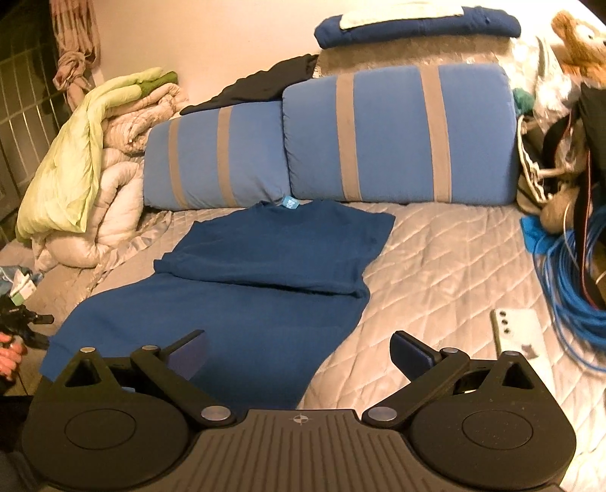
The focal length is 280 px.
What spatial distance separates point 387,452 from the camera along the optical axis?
44 mm

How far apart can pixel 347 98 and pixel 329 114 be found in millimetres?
59

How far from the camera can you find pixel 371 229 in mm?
540

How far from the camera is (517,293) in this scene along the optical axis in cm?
33.1

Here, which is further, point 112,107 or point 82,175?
point 112,107

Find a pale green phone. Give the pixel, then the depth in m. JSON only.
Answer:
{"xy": [521, 337], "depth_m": 0.268}

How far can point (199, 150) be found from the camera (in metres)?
0.788

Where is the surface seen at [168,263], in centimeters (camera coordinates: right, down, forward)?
(-30.9, 0.0, 61.1)

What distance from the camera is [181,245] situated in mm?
678

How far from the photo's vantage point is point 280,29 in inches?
30.13

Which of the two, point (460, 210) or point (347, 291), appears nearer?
point (347, 291)

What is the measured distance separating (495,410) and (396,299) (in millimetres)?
352

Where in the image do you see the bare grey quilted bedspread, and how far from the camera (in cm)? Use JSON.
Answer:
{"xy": [436, 265], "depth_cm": 42.6}

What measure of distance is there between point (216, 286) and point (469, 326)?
42.6 centimetres

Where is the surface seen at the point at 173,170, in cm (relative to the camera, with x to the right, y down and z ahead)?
(-42.4, -30.9, 84.0)

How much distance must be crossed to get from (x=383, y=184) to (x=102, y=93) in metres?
1.006

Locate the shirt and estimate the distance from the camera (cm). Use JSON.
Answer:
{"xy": [266, 272], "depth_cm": 50.3}

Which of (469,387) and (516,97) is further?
(516,97)

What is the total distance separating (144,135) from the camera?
898mm

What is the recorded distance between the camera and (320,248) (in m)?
0.537
